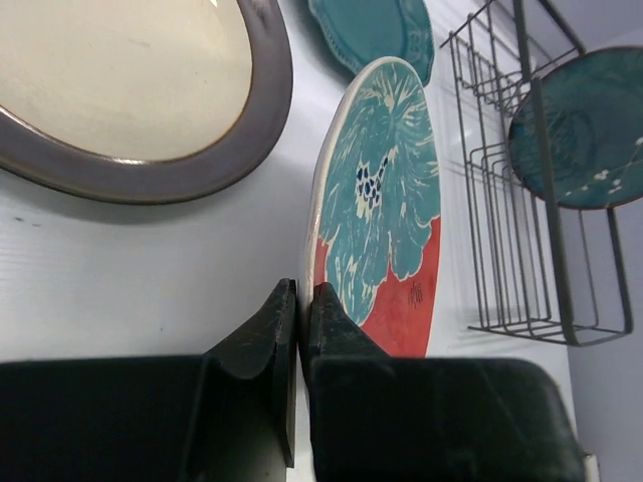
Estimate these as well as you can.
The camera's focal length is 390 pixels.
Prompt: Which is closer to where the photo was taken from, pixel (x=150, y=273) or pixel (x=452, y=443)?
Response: pixel (x=452, y=443)

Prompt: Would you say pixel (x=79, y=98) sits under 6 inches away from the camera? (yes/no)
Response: no

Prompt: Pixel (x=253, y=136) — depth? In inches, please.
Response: 10.1 inches

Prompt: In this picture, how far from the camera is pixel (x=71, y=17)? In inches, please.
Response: 8.4 inches

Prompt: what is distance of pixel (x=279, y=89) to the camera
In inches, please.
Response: 10.7 inches

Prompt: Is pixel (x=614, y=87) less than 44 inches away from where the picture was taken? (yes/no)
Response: yes

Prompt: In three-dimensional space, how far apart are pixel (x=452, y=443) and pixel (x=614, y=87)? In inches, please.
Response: 24.4 inches

